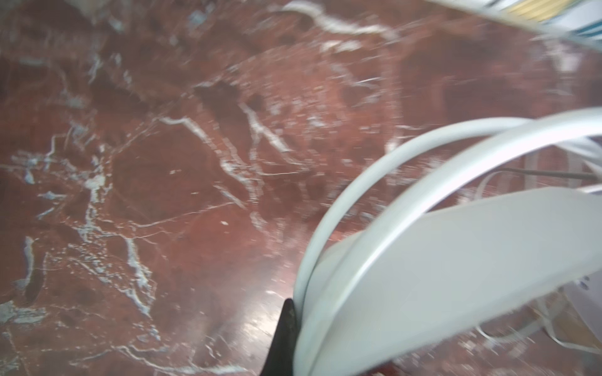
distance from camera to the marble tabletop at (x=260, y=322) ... 212 millimeters.
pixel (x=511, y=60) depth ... 265 millimeters.
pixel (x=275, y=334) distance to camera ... 72 millimeters.
